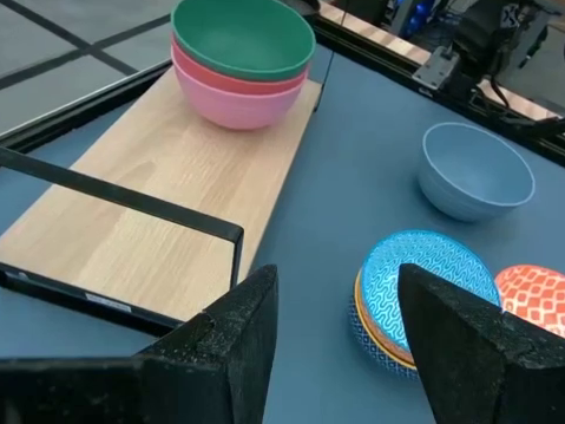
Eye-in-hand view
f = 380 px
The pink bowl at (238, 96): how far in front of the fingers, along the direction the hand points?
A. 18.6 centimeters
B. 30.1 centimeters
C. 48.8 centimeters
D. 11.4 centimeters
B

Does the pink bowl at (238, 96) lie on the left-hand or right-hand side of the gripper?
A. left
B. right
A

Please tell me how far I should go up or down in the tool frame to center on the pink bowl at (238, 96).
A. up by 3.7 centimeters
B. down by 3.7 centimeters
A

